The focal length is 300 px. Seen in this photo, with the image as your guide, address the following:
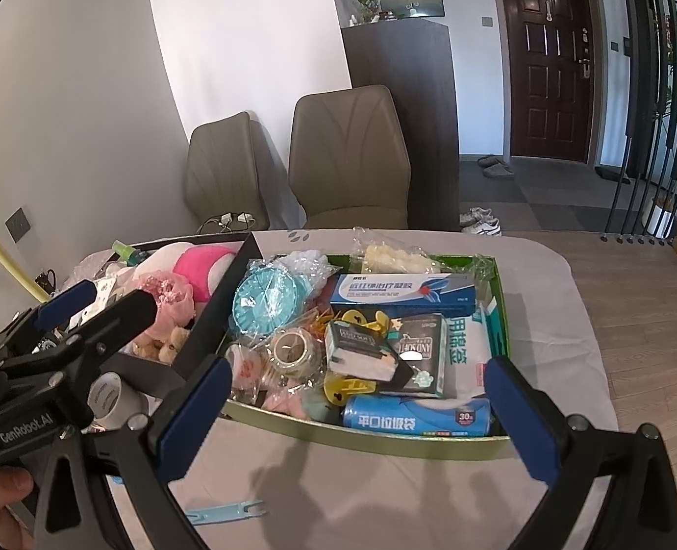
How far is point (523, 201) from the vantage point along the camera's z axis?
172.7 cm

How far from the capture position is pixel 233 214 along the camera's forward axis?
1300mm

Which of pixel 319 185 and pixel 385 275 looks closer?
pixel 385 275

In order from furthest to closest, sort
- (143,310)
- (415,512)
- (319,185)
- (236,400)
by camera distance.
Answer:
(319,185)
(236,400)
(415,512)
(143,310)

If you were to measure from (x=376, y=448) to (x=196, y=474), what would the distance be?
19.9cm

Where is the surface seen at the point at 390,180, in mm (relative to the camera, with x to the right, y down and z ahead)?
(187, -344, 1043)

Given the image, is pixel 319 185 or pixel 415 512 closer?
pixel 415 512

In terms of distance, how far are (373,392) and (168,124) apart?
1.490m

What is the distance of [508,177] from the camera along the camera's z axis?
2013 mm

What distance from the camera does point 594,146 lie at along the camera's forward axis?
184.1cm

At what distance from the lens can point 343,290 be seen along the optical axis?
0.295 metres

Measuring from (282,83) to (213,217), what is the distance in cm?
69.2

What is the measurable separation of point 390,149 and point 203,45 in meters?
0.971

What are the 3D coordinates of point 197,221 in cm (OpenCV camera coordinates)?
(-71.1, -26.5, 137.7)

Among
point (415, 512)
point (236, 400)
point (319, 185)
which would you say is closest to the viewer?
point (415, 512)

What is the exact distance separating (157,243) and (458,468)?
0.503m

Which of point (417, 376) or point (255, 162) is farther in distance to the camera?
point (255, 162)

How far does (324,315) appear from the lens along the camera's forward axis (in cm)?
27.4

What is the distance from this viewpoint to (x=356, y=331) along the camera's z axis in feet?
0.750

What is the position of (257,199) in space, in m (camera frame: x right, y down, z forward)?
(-0.345, -0.314, 1.210)

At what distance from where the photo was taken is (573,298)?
0.305 metres

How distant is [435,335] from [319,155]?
1.004 meters

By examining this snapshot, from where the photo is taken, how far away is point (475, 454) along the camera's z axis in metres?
0.192
